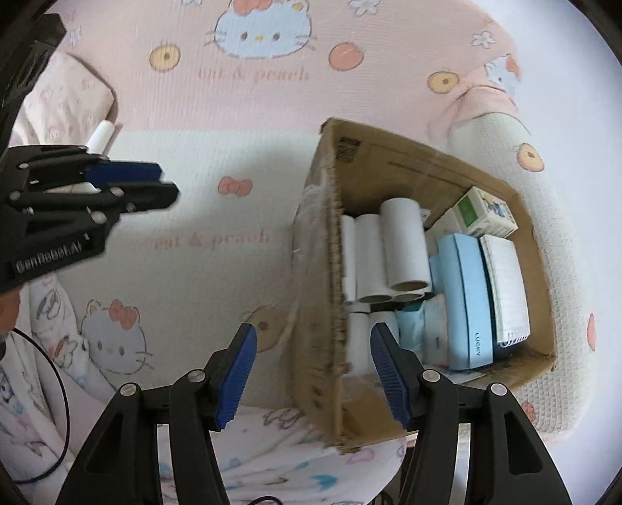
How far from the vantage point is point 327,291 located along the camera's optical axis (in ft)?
0.449

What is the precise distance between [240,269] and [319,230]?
0.187 m

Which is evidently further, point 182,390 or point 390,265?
point 390,265

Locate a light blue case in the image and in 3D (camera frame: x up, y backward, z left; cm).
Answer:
[462,297], at (-4.9, -23.4, -17.0)

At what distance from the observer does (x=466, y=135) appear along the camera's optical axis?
0.348m

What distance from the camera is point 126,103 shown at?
0.322 meters

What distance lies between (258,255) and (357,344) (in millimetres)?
175

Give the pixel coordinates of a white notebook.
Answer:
(506, 281)

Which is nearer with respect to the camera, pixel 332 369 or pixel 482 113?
pixel 332 369

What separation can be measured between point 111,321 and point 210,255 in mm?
181

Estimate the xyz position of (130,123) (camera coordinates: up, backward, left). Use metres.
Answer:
(0.276, -0.358, 0.377)

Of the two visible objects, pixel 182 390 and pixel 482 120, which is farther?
pixel 482 120

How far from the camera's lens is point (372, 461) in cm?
17.2

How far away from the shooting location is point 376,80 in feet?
1.328

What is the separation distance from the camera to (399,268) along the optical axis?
0.802ft

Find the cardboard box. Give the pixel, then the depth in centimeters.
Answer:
[410,162], 23.2 centimeters

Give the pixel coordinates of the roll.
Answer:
[100, 138]

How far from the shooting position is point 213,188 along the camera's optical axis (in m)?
0.370

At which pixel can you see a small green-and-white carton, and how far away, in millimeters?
(486, 215), 238 millimeters

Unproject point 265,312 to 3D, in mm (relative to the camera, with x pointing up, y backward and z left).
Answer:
(-76, -305, 59)

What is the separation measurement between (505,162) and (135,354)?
648 mm

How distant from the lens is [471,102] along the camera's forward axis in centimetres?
32.6

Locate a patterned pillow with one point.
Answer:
[66, 102]
